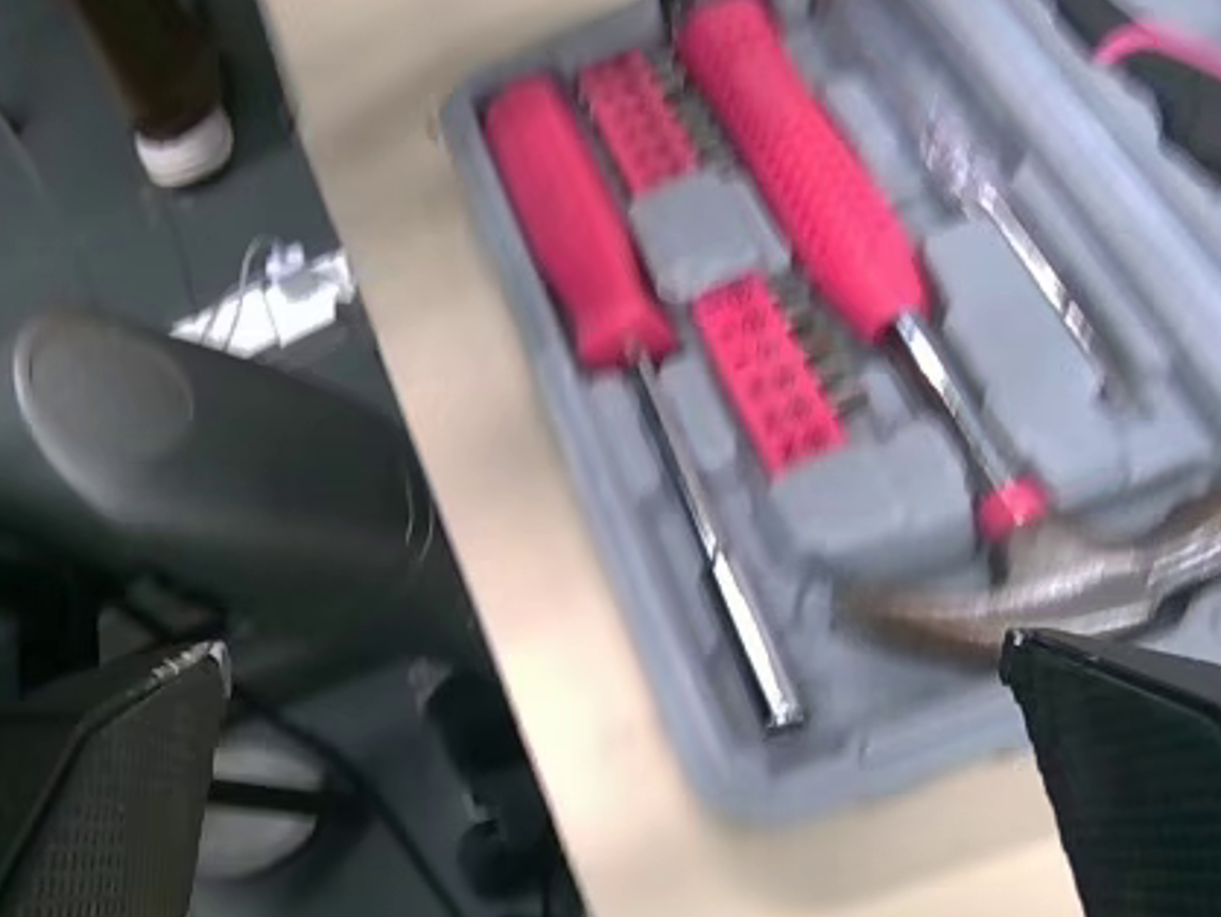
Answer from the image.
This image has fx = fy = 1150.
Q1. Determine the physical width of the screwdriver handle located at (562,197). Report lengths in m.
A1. 0.021

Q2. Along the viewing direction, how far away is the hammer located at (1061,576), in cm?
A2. 20.4

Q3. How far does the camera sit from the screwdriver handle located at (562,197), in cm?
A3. 26.3

